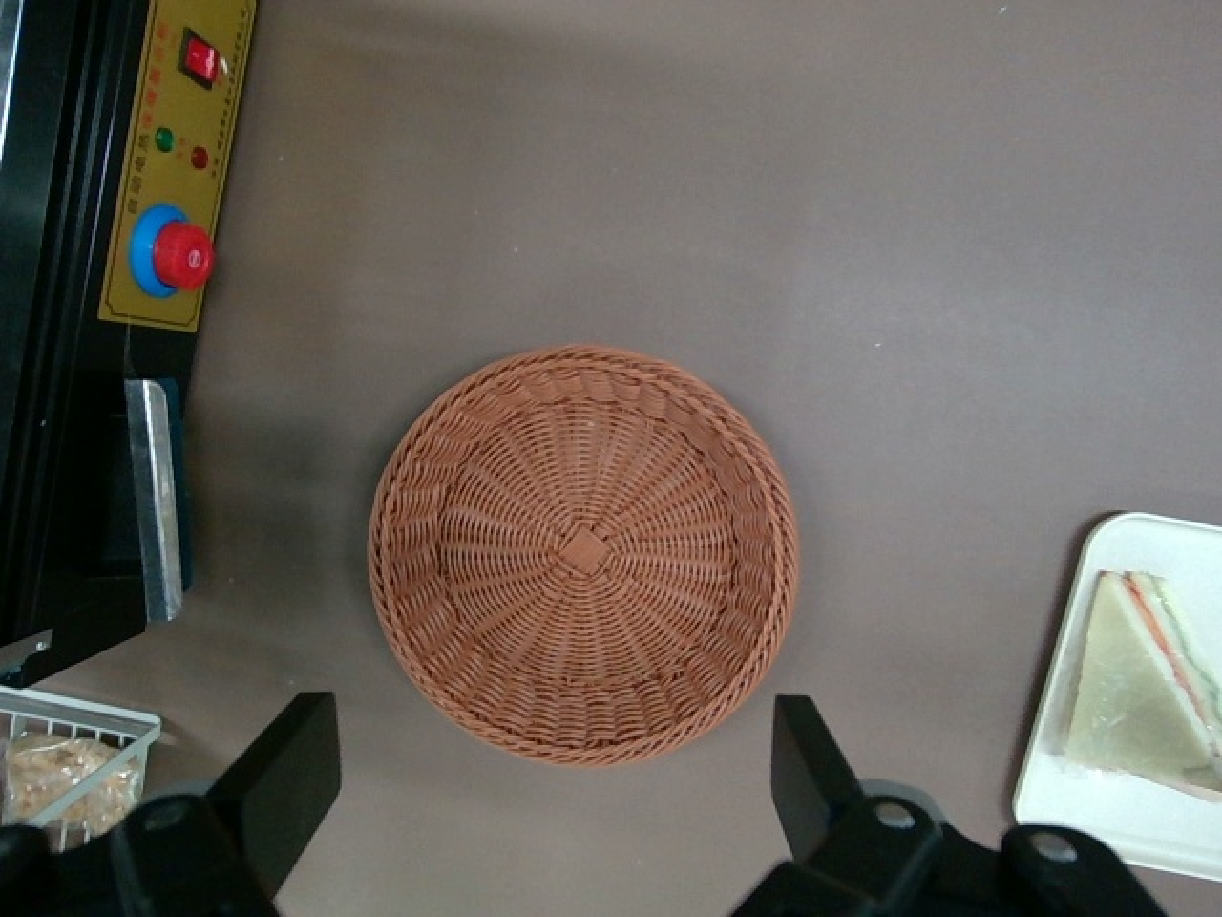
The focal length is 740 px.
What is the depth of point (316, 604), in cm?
57.4
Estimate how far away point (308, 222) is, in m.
0.537
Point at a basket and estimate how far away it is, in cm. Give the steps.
Pixel: (583, 539)
Endpoints: (369, 556), (795, 556)
Span in the image = 795 - 369 = 426 px
Physical span ≈ 29.2 cm
Depth = focal length · physical span / span in the image = 740 · 29.2 / 426 = 50.7 cm
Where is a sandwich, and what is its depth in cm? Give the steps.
Pixel: (1148, 707)
Endpoints: (1141, 775), (1174, 598)
Span in the image = √((1174 - 1141)² + (775 - 598)²) = 180 px
Physical span ≈ 13.3 cm
Depth = focal length · physical span / span in the image = 740 · 13.3 / 180 = 54.7 cm
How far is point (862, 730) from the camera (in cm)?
56.4
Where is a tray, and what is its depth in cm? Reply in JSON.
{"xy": [1159, 826], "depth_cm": 55.8}
